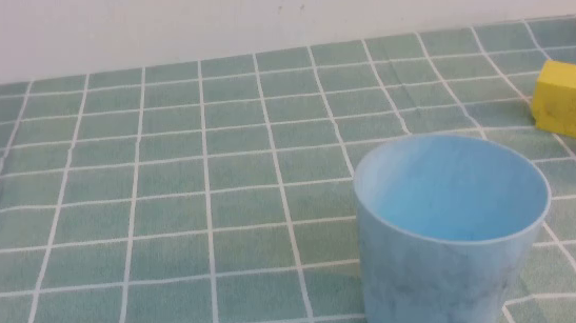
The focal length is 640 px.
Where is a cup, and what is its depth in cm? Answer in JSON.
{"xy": [449, 244], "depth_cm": 24.3}
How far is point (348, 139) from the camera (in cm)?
48.2
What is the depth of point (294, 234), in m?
0.399
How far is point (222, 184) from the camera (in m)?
0.447
